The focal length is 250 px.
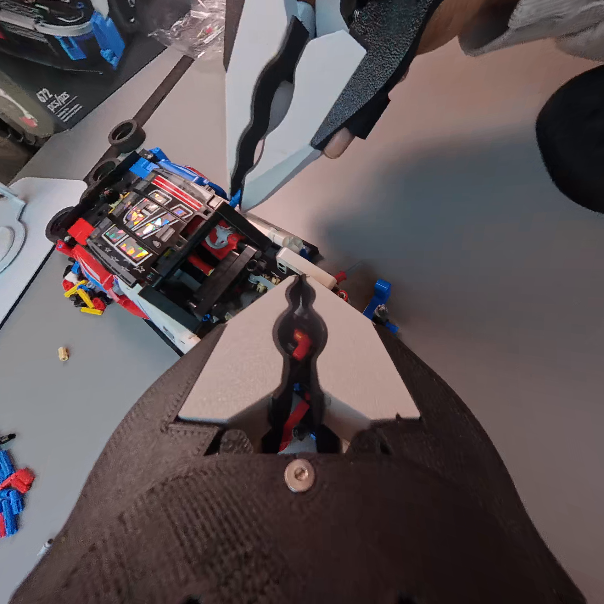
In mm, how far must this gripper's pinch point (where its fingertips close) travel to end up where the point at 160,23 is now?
512

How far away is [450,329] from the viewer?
0.158 metres

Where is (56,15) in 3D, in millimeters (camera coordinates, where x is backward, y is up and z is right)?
(-314, 355, -304)

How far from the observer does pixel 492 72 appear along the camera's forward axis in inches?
8.83

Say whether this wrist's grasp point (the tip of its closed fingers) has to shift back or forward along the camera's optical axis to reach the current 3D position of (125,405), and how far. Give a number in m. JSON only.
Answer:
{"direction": "forward", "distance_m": 0.040}

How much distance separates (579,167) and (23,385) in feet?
1.493

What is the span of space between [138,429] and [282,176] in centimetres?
13.3

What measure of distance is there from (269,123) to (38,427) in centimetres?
28.7

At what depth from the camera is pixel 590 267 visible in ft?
0.497

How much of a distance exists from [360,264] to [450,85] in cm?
19.7

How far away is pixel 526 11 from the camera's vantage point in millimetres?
127

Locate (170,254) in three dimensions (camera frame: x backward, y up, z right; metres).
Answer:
(-0.145, 0.027, -0.075)

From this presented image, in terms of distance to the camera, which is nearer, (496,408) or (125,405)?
(496,408)

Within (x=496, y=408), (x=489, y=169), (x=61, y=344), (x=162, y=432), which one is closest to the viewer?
(x=162, y=432)

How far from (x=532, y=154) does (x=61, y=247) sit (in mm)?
363

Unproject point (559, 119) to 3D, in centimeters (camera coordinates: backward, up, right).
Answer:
(-17.6, 12.7, 17.9)

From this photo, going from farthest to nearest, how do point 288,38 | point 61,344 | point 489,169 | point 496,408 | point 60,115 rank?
point 60,115 > point 61,344 > point 489,169 > point 496,408 > point 288,38

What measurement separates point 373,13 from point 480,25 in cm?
9.2

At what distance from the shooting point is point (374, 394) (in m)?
0.071

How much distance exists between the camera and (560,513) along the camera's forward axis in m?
0.118

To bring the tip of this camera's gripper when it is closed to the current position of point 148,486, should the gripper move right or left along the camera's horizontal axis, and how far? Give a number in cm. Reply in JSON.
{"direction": "left", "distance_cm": 3.1}

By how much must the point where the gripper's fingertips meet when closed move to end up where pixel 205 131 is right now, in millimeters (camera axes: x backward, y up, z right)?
(-144, 186, -113)

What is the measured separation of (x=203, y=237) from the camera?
149mm

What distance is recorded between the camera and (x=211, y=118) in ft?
0.998

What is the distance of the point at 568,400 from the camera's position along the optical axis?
0.434ft

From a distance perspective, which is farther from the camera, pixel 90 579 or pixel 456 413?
pixel 456 413

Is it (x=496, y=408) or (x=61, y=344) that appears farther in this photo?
(x=61, y=344)
